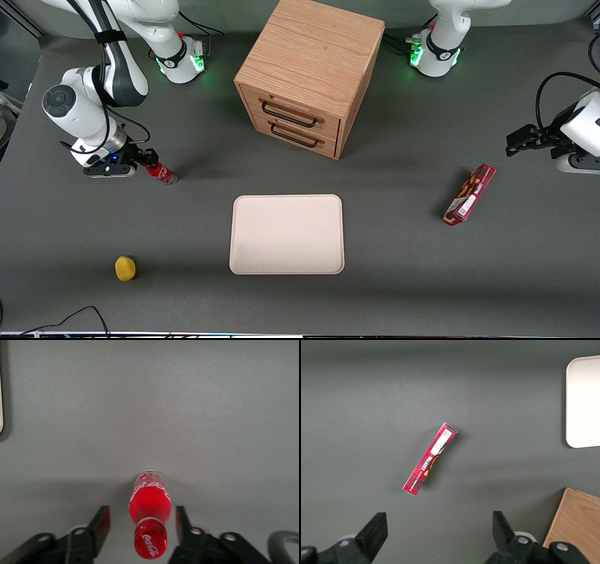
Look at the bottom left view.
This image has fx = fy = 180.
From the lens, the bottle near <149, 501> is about 7.5 inches away.
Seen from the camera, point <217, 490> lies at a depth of 13.0 inches.
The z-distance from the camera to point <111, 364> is 12.0 inches.
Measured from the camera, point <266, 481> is 13.0 inches away.
